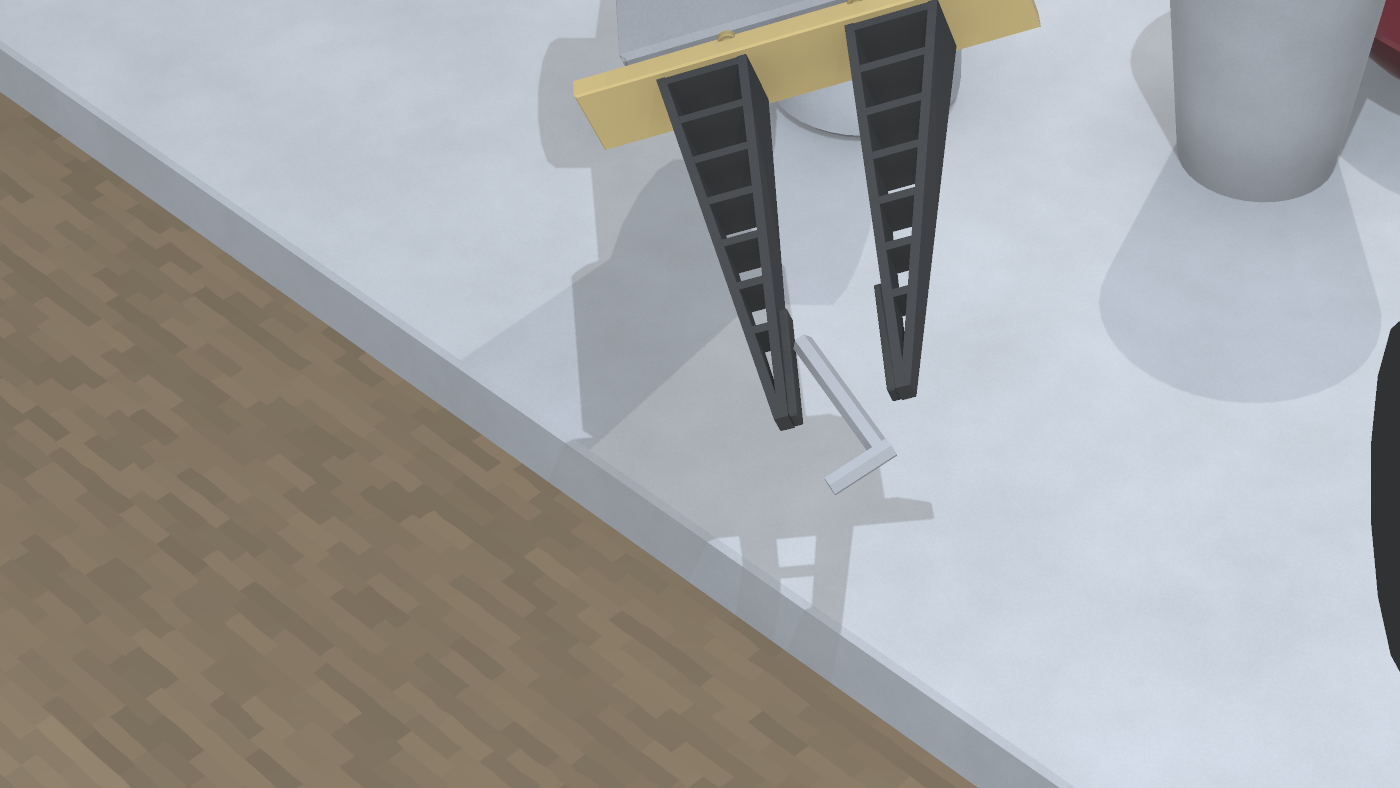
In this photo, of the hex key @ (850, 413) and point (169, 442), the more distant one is point (169, 442).
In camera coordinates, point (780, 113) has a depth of 42.8 in.
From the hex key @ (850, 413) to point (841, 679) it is 10.9 in.
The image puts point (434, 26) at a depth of 44.8 in.
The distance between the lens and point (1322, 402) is 37.8 in.
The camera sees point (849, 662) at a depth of 35.3 in.
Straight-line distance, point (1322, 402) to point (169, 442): 45.5 in.
